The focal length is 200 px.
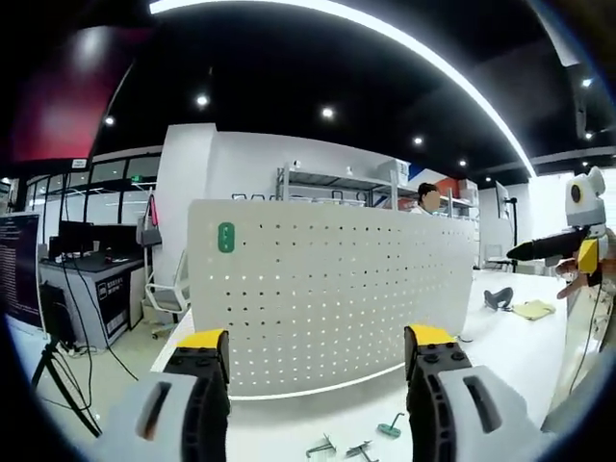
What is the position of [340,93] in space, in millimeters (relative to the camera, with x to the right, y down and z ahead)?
(360, -1882, 2210)

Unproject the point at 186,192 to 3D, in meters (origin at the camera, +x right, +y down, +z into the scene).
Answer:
(-1.543, -0.530, 2.089)

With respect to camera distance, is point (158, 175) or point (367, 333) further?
point (158, 175)

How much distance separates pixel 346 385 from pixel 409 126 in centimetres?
352.5

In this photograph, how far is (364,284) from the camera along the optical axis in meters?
0.35

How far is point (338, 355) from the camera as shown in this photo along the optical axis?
0.34 meters

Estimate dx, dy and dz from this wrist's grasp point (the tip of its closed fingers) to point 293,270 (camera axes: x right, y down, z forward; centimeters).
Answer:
(-2.9, 0.4, 18.7)

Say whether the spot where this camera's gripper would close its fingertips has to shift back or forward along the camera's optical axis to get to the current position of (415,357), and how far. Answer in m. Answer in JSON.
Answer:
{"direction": "back", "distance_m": 0.049}

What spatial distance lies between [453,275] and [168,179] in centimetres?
280.0

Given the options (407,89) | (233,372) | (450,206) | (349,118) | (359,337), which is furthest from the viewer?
(450,206)

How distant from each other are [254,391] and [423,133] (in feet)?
12.65

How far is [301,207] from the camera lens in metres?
0.31

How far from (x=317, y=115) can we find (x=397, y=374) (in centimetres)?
307.1

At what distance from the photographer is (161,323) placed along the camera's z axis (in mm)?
1717

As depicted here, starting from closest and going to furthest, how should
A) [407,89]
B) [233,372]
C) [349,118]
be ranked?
[233,372]
[407,89]
[349,118]

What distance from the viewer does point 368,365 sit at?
361mm

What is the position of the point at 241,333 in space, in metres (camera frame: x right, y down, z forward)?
(-0.115, 0.157, 0.285)

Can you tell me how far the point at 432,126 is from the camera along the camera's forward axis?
2.60 metres

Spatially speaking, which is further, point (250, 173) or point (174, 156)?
point (250, 173)

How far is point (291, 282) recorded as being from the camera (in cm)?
31.1

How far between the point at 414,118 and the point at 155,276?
429.2cm

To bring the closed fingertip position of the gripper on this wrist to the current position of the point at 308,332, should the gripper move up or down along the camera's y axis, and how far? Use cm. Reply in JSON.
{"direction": "down", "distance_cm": 11.6}

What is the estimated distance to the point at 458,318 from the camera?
0.47 metres

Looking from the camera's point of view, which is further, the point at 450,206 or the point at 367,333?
the point at 450,206

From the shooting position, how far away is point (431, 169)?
3834 mm

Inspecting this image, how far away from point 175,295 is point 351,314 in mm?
1630

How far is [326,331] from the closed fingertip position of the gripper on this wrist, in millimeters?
239
